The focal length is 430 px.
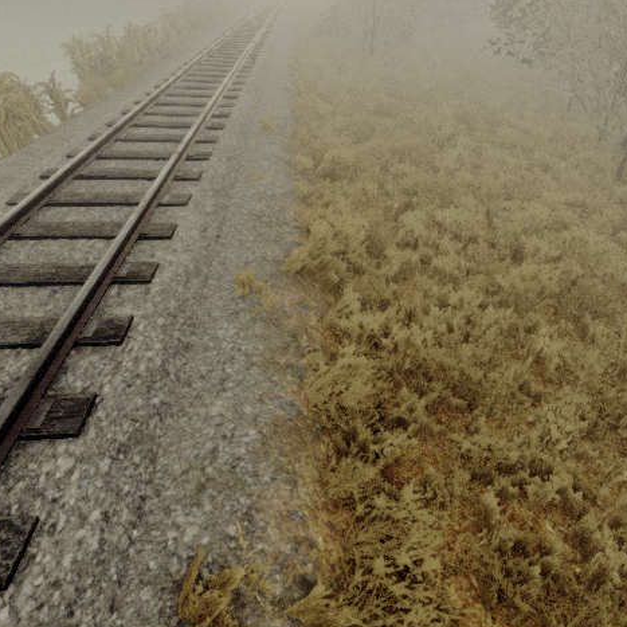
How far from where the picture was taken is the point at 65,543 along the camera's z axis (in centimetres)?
298

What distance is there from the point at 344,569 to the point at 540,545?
5.38ft

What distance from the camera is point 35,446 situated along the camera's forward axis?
137 inches

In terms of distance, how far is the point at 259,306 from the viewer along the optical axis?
5008 mm

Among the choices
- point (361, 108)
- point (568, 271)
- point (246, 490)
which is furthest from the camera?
point (361, 108)

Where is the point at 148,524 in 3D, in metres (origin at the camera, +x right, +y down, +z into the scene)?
(-1.10, 1.41, 3.19)

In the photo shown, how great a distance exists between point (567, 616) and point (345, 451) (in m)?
1.92

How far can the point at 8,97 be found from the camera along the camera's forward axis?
9471 mm

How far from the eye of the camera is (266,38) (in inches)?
887

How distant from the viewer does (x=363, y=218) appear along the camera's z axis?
6.81 meters

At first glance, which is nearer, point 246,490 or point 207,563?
point 207,563

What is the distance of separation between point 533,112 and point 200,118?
10.8 m

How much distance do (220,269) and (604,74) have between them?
9280 mm

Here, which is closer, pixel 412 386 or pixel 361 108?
pixel 412 386

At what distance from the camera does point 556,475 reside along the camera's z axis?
11.5 feet

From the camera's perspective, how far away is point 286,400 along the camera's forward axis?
409 cm

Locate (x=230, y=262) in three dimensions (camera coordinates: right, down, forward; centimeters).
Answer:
(-106, -69, 569)

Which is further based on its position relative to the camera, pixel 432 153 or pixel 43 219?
pixel 432 153

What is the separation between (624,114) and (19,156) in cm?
1618

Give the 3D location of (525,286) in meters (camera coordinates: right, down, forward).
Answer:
(2.89, -0.38, 5.57)

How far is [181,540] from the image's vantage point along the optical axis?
10.2 ft

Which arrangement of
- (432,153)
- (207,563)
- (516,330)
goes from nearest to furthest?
(207,563)
(516,330)
(432,153)

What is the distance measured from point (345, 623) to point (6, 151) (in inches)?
438
